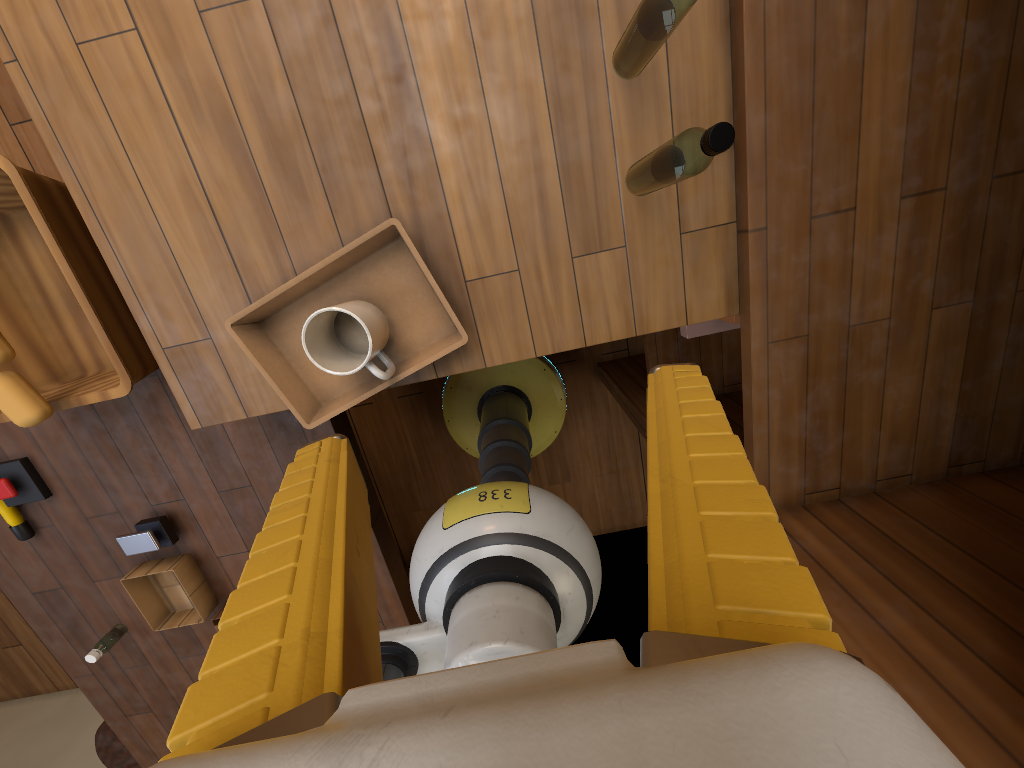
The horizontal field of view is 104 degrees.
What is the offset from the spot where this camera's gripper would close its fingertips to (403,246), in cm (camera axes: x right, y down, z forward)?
(-15.2, -21.6, 41.0)

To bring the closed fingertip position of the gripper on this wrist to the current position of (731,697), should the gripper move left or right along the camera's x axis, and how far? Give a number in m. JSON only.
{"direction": "right", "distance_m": 0.025}

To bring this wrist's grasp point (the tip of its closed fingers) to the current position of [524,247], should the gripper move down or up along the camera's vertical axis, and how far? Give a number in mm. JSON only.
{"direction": "up", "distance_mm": 217}

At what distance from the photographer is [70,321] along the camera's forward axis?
77.1 centimetres

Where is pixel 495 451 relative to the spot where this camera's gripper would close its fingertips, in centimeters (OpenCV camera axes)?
(-3.9, 15.6, 87.9)

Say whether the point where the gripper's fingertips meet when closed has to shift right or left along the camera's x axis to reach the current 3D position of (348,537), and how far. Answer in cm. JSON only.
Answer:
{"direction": "left", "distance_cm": 3.7}

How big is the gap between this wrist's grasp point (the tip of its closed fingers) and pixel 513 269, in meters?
0.47

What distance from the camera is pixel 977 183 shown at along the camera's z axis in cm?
54.1

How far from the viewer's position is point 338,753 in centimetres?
4.1

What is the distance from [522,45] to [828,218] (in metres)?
0.47

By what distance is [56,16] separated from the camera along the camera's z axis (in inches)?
19.26

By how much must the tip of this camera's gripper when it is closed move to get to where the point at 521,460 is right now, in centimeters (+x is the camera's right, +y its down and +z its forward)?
(2.8, 17.6, 85.9)

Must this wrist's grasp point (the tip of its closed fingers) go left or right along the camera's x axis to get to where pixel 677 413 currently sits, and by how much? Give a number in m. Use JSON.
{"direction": "right", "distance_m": 0.052}

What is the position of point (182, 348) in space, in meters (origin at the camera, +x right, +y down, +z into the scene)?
(-0.508, -0.055, 0.621)

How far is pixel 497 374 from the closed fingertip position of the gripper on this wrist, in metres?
1.24

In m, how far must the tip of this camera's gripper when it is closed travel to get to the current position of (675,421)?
0.07

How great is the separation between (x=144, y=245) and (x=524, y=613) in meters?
0.73

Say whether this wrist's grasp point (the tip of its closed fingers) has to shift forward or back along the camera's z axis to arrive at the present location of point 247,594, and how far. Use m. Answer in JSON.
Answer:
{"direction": "back", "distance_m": 0.086}

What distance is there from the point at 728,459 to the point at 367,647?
88 millimetres

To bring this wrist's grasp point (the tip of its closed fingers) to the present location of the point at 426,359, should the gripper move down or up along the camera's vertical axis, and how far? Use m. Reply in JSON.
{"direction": "up", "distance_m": 0.055}
